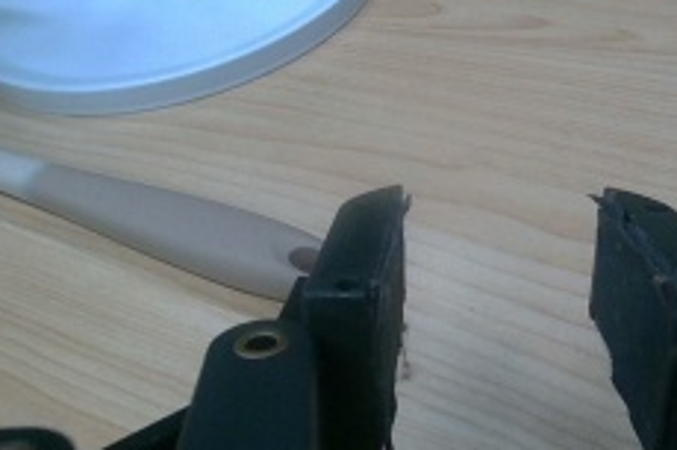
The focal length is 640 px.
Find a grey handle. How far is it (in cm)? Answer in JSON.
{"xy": [236, 248], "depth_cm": 19.2}
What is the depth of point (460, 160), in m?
0.222
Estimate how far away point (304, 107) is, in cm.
25.0
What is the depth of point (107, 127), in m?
0.255
